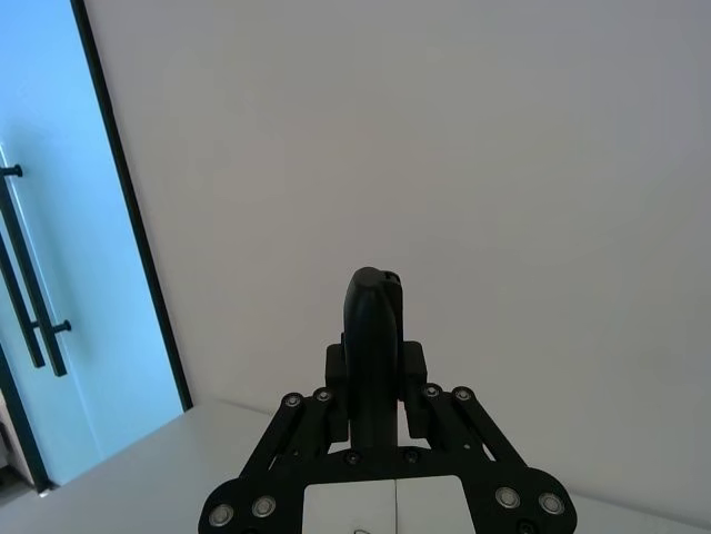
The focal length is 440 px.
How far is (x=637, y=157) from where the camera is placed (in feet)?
1.26

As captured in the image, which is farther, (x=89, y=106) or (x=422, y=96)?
(x=89, y=106)

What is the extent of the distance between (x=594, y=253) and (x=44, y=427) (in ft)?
7.08

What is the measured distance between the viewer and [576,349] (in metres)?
0.46

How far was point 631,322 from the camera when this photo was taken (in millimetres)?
419

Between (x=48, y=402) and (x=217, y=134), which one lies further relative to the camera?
(x=48, y=402)

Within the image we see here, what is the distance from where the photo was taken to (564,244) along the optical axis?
43.9cm

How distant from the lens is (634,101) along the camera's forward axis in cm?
37.5

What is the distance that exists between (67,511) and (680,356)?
0.78m

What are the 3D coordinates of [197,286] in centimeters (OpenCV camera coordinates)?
(-31.1, 3.8, 84.4)

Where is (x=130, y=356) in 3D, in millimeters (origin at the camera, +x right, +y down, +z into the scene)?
(-596, 235, 1139)

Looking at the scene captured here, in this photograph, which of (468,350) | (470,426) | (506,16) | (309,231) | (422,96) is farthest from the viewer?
(309,231)

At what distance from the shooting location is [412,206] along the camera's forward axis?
20.86 inches

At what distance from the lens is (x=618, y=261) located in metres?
0.41

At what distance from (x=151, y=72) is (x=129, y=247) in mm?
415

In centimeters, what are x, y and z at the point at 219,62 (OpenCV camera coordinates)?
(-20.8, -30.6, 65.1)

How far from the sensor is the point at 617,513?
0.45 m

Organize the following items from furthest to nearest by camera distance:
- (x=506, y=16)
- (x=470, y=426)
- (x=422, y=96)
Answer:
(x=422, y=96)
(x=506, y=16)
(x=470, y=426)

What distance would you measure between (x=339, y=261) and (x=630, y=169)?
1.191ft

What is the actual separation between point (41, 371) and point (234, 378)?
119.7cm

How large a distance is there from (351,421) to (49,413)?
2.02 metres

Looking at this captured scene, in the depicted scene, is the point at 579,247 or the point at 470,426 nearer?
the point at 470,426

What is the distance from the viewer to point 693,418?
0.41 m
